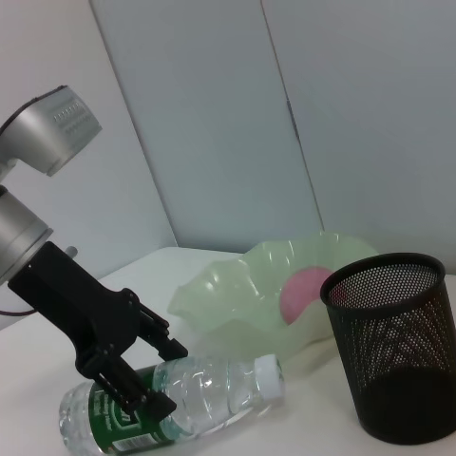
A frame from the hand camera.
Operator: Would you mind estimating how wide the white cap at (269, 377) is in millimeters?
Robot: Approx. 19 mm.
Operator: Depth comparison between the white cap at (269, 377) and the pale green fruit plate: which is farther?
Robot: The pale green fruit plate.
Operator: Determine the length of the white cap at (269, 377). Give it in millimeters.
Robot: Approx. 33 mm.
